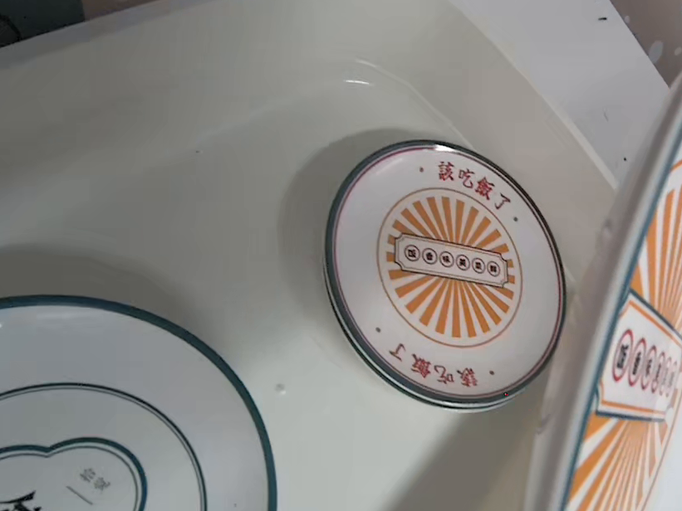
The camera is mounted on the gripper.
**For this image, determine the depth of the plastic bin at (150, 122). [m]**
about 0.350 m

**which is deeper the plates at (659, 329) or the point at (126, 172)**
the point at (126, 172)

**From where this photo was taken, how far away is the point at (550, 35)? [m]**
about 0.543 m

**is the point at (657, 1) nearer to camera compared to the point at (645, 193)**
no

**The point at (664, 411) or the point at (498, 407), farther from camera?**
the point at (498, 407)

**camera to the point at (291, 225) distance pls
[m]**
about 0.382 m

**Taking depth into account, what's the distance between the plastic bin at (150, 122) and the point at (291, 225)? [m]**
about 0.091 m

